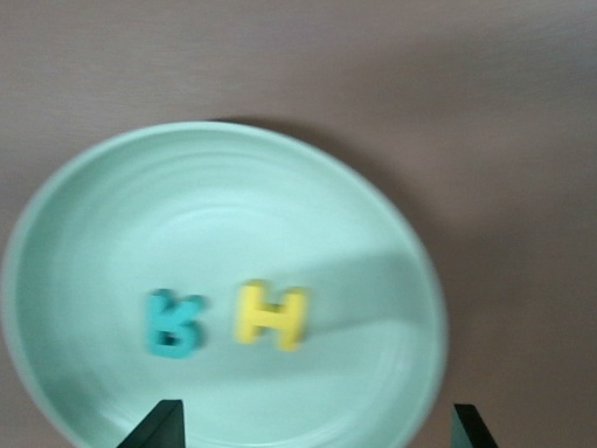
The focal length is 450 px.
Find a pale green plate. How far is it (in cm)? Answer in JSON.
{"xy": [74, 215], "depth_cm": 20.3}
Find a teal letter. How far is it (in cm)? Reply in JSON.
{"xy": [174, 323], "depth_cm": 22.2}
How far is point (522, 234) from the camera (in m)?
0.215
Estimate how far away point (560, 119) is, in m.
0.198
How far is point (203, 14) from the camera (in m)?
0.185
